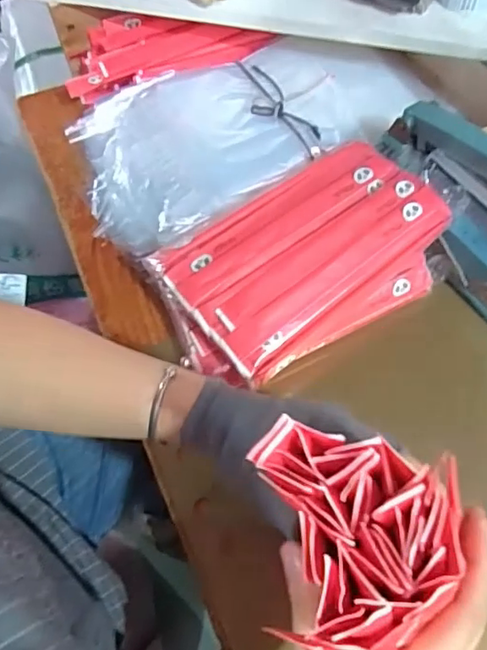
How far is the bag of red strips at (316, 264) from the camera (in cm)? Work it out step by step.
Edge pixels: (193, 332), (434, 188)
Actual span ≈ 26.0 cm
Span in the image = sqrt((434 - 193)^2 + (332 - 188)^2) = 281 px
Focal length ≈ 550 px
Distance = focal length * actual span / span in the image = 550 * 26.0 / 281 = 50.9 cm
